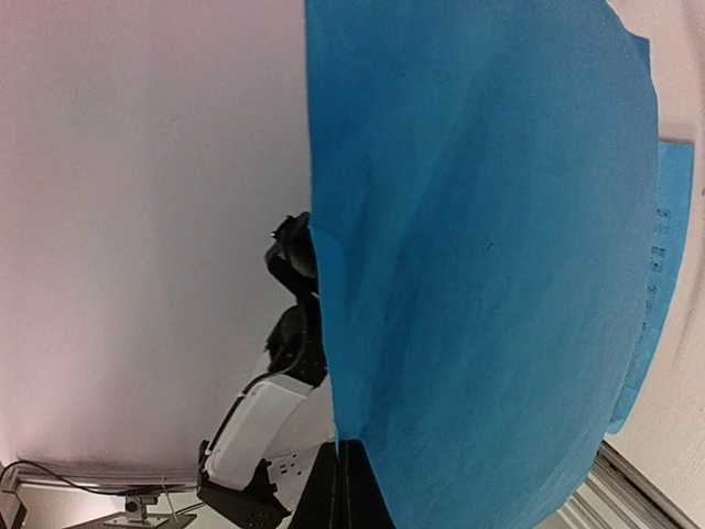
nearer of pixel [245, 348] and pixel [232, 453]: Pixel [232, 453]
range pixel [206, 151] to pixel [149, 106]: 106 mm
distance camera to pixel [206, 151]: 481 mm
pixel [149, 106] distance from lens: 438 mm
